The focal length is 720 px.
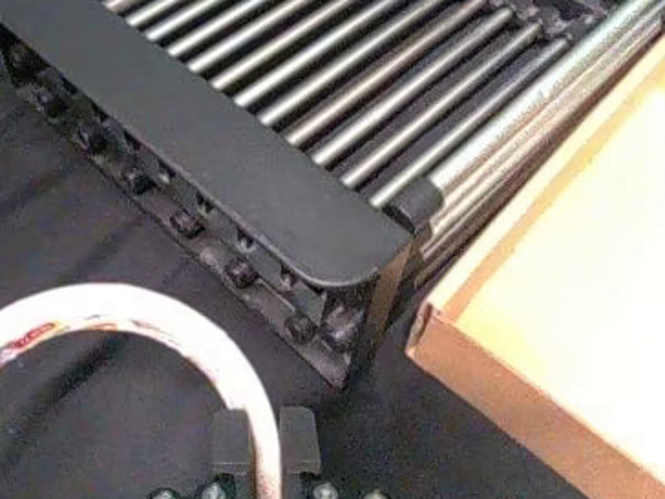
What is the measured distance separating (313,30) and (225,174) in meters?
0.183

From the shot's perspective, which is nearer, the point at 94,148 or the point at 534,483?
the point at 534,483

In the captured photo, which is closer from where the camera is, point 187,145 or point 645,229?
point 187,145

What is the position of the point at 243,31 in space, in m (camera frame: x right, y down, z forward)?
(-0.045, -0.110, 0.355)

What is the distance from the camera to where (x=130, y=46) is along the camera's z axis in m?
0.233

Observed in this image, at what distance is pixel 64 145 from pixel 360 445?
0.620 ft

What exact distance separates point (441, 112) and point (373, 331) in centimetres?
13.4

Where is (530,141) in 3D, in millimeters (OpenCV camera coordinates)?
(69, -38, 261)

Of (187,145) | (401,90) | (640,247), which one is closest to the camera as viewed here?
(187,145)

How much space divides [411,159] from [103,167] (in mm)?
137

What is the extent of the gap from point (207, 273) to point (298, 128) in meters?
0.084

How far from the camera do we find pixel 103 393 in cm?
25.6

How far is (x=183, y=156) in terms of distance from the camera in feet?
0.682

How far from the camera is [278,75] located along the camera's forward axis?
1.116 ft

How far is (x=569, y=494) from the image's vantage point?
0.253 metres

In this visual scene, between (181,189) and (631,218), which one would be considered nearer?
(181,189)

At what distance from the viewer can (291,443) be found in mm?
165

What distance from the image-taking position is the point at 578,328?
288 millimetres

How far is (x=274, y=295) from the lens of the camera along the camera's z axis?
0.918 feet

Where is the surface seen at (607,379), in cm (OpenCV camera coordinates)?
(9.8, 4.6, 27.6)

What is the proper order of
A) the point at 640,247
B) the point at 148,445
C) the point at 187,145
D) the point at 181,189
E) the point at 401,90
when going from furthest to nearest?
1. the point at 401,90
2. the point at 640,247
3. the point at 181,189
4. the point at 148,445
5. the point at 187,145

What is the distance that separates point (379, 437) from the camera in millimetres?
256

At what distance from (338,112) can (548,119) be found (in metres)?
0.102
